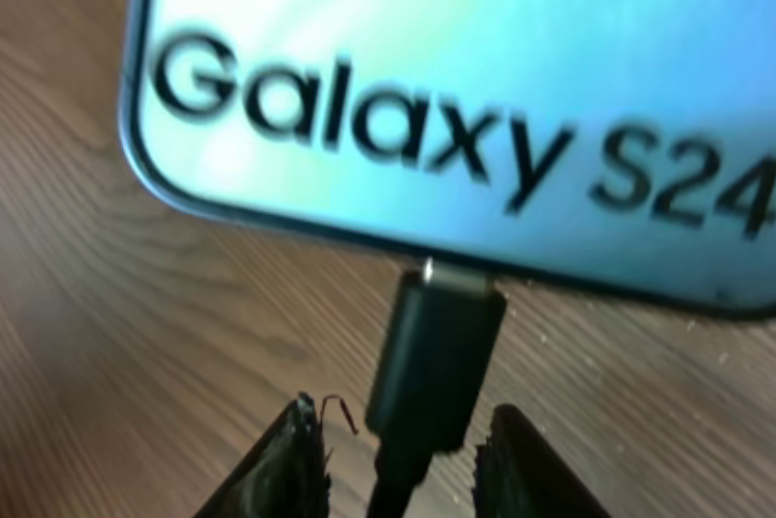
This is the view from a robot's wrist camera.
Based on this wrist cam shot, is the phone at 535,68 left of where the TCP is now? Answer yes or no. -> No.
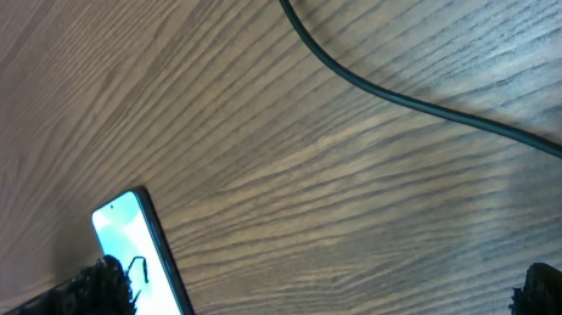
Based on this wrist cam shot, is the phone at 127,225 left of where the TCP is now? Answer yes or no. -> Yes.
